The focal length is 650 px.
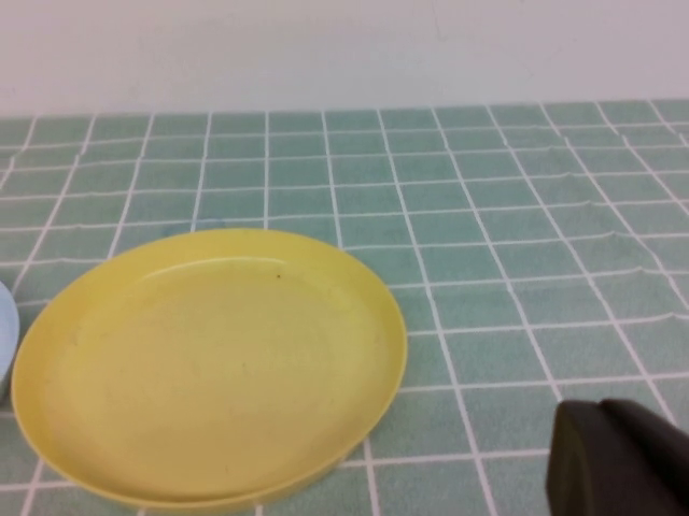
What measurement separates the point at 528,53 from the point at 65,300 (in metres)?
0.427

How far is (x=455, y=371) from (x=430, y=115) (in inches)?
12.05

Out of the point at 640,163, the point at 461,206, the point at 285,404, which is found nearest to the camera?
the point at 285,404

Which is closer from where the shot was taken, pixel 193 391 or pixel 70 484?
pixel 70 484

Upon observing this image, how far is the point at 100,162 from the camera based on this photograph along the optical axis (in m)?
0.507

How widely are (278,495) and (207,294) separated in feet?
0.478

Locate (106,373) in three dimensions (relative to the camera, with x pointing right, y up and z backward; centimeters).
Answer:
(-11.6, -5.4, -33.0)

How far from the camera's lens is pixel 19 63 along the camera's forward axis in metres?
0.537

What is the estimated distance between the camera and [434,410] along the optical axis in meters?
0.315

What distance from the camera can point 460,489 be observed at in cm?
28.1

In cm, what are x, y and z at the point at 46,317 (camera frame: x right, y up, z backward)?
(-15.0, -2.6, -33.9)

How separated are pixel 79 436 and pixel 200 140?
11.90 inches

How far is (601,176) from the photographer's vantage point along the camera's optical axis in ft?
1.627

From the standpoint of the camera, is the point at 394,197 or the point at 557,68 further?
the point at 557,68

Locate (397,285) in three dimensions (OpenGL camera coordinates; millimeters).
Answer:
(37, -11, -392)

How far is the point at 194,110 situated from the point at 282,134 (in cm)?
8.9

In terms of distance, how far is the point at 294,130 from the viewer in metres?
0.554

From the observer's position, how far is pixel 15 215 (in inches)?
17.76

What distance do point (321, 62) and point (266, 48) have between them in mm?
47

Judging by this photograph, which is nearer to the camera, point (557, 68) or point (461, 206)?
point (461, 206)

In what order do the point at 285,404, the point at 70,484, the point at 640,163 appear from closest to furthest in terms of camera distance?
the point at 70,484, the point at 285,404, the point at 640,163

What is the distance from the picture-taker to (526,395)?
0.323 meters

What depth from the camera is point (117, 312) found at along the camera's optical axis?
0.364 meters
